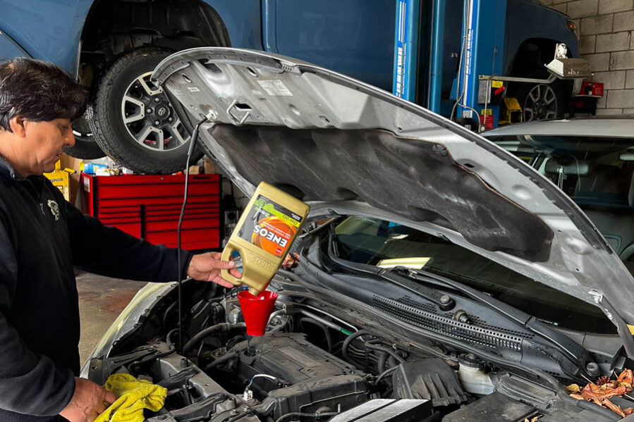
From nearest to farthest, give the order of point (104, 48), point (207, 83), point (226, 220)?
point (207, 83) < point (104, 48) < point (226, 220)

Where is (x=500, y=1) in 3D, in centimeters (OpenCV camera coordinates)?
(146, -167, 428)

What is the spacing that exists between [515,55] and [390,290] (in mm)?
3825

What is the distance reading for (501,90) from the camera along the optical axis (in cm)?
439

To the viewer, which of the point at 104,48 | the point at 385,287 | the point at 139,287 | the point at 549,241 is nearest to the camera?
the point at 549,241

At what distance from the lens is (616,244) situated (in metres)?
1.87

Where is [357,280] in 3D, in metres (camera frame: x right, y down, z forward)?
(0.16, 0.27, 2.08)

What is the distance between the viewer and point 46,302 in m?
1.38

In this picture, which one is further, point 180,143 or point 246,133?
point 180,143

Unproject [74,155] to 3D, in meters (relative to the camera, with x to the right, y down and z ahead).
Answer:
(-2.05, -0.47, 4.55)

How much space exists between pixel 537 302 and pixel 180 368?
1.15 metres

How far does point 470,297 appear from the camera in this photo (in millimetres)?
1778

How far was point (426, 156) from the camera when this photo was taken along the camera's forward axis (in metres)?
1.31

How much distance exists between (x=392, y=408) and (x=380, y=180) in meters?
0.63

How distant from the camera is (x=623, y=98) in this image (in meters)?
6.40

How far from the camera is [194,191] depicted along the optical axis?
6051 millimetres

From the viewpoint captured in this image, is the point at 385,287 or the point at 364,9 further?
the point at 364,9

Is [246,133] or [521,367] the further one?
[246,133]

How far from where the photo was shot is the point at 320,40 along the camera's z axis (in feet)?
12.2

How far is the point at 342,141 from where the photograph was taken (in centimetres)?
149

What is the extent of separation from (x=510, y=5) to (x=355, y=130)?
4169mm

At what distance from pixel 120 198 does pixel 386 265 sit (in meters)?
4.26

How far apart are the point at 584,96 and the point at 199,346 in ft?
18.9
